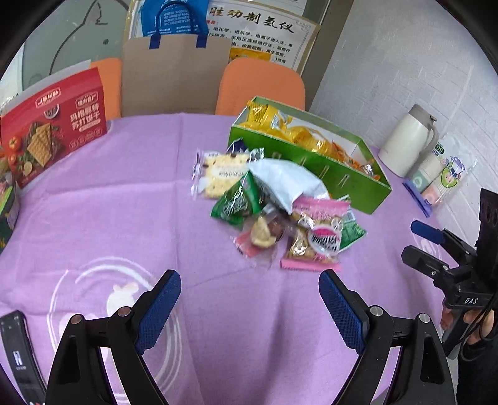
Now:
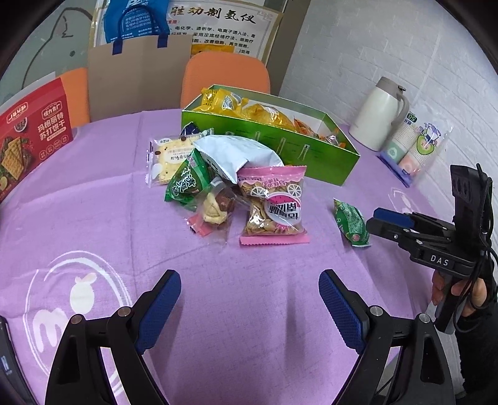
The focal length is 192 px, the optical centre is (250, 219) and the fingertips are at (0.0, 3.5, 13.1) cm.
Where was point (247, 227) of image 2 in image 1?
[290, 252]
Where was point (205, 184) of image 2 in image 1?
[256, 208]
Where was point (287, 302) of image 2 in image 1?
[318, 324]
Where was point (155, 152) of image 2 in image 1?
[202, 165]
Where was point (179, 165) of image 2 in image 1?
[229, 183]
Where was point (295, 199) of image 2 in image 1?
[337, 233]
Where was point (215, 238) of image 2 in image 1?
[261, 261]
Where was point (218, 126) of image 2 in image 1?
[266, 146]
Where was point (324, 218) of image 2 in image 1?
[354, 247]
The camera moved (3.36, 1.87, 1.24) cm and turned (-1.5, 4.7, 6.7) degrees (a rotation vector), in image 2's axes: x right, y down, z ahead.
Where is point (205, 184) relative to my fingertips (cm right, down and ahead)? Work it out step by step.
Match in image 1: (256, 208)
Lens distortion: small
Corrected for the turn = (256, 208) rotated by (1.5, -4.7, -6.7) degrees = (239, 203)
Shift in x = 239 - 205 = 34 px
Pixels from centre = 239 - 250 = -11 px
Depth = (focal length · move right - pixels from centre · move ahead) / shift = (192 · 3.36 - (-11) · 1.24) / 34 = (645.12 - (-13.64)) / 34 = 658.76 / 34 = 19.4 cm
Right of the camera = (x - centre x) · depth / focal length = (205 - 250) · 19.4 / 192 = -4.5 cm
Down from the camera = (y - centre y) · depth / focal length = (184 - 219) · 19.4 / 192 = -3.5 cm
Offset = (right, down, depth) - fingertips = (-4.5, -3.5, 19.4) - (0.0, 3.5, 13.1) = (-4.5, -7.0, 6.3) cm
Between the fingers? no
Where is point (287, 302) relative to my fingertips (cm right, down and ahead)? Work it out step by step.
Match in image 1: (318, 324)
Lens distortion: too large to triangulate
Estimated depth ≈ 16.4 cm
Right of the camera ≈ 3.5 cm
Down from the camera ≈ 7.7 cm
Offset = (right, down, depth) - fingertips = (3.5, 7.7, 16.4) - (0.0, 3.5, 13.1) = (3.5, 4.2, 3.3) cm
Between the fingers? no
